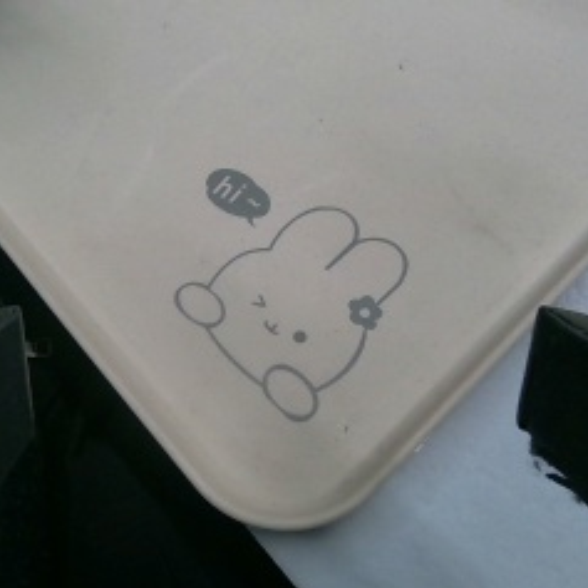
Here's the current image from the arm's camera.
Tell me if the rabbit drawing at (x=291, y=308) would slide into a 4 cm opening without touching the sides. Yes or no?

No.

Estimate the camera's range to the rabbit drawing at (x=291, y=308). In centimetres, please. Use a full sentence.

Measured from the camera, the rabbit drawing at (x=291, y=308) is 19 cm away.

